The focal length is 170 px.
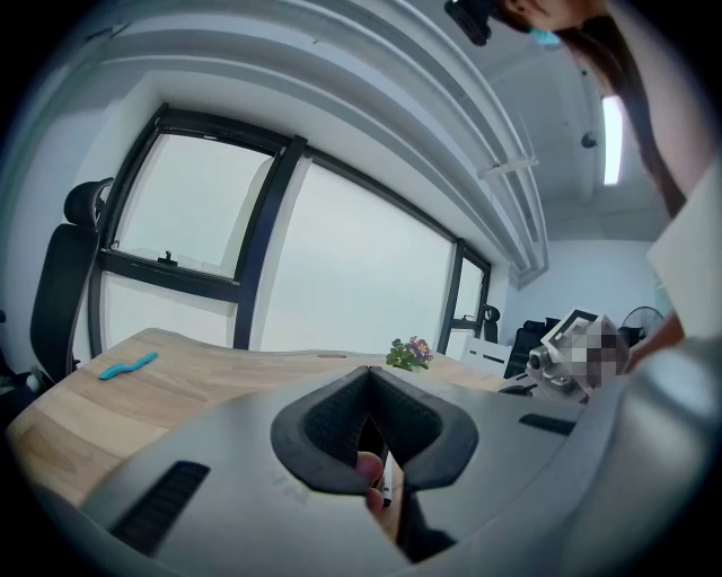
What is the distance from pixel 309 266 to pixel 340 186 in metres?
0.54

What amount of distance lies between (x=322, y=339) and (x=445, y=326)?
46.30 inches

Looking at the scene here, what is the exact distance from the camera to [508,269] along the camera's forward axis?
183.2 cm

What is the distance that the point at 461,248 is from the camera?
158.2cm

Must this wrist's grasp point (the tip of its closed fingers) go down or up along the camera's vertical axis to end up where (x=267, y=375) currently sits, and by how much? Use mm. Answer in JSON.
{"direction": "down", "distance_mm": 185}

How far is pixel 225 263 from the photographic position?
698mm

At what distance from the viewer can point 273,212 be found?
28.26 inches

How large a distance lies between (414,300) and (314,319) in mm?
825

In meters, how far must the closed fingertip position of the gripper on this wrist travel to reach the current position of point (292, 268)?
0.88

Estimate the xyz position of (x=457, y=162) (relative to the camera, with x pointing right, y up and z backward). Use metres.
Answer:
(0.629, 0.843, -0.918)

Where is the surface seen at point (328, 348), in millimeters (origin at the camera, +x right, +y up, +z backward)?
(-225, -393, -1024)

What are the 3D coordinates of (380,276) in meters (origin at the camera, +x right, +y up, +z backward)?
(0.113, 0.071, -1.184)

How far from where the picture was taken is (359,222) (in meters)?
1.07

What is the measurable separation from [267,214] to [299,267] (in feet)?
1.06

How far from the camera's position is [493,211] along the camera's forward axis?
4.200ft

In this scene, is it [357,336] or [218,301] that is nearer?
[218,301]

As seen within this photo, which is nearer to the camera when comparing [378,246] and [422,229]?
[378,246]

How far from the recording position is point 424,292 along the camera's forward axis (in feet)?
4.71

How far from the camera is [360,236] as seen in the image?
1.08 metres

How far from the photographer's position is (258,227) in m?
0.69

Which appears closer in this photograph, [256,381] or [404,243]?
[256,381]

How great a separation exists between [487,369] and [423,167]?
1441 mm

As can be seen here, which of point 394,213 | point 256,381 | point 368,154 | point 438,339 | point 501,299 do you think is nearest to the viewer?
point 256,381

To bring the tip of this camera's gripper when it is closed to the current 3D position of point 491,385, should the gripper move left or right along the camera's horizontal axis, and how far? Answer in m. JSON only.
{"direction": "right", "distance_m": 0.507}

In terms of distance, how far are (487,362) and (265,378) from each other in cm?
136.2

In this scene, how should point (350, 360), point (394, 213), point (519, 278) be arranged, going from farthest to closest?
point (519, 278) → point (394, 213) → point (350, 360)

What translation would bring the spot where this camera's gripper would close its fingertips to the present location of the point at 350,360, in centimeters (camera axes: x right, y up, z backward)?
(-6.5, -24.0, -53.4)
